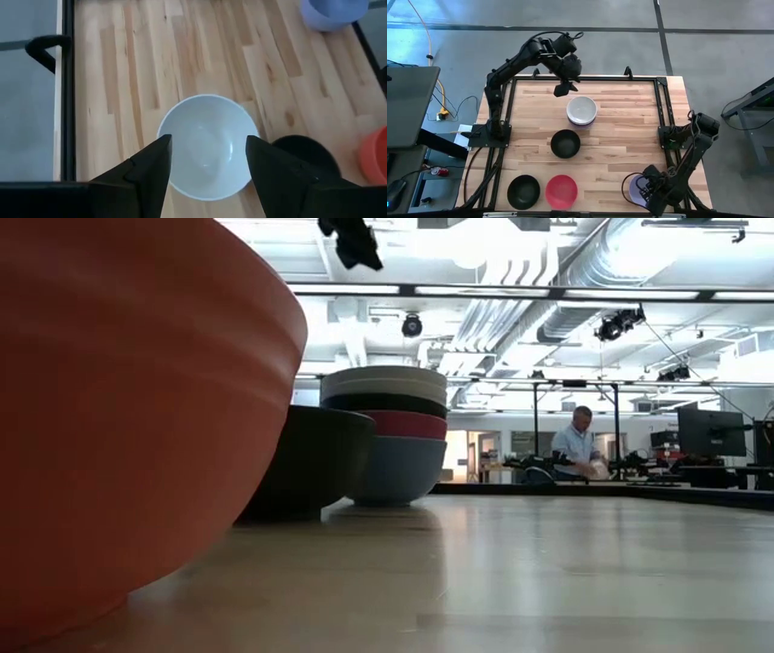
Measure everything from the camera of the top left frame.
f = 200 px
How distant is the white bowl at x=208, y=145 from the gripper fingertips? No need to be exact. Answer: 25 cm
